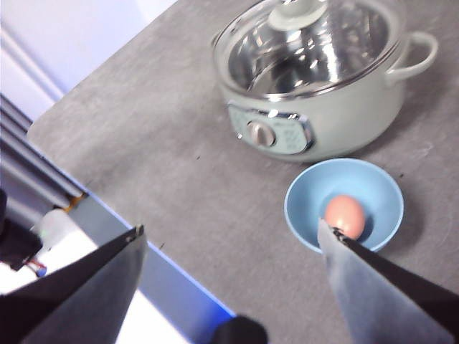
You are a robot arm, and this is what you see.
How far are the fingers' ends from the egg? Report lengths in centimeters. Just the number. 25.4
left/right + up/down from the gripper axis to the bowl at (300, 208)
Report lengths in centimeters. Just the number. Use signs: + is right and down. 7.9, 10.9
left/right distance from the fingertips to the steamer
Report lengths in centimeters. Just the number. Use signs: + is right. 10.3
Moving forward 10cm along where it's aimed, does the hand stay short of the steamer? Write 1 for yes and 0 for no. 1
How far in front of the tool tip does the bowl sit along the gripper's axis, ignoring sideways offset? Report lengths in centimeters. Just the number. 22.9
